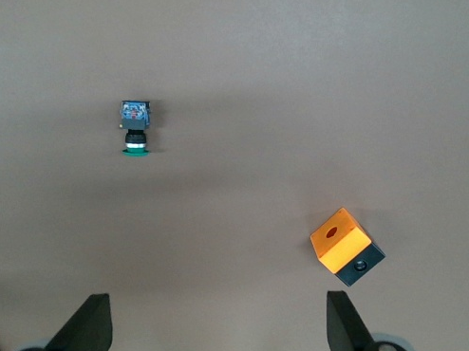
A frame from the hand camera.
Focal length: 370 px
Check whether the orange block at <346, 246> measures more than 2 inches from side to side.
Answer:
Yes
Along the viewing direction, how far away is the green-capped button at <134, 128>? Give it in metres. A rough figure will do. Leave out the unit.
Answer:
0.51
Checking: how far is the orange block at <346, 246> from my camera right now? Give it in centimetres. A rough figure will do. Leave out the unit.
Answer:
51
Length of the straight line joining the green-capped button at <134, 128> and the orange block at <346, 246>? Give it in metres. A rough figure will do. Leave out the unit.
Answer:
0.34
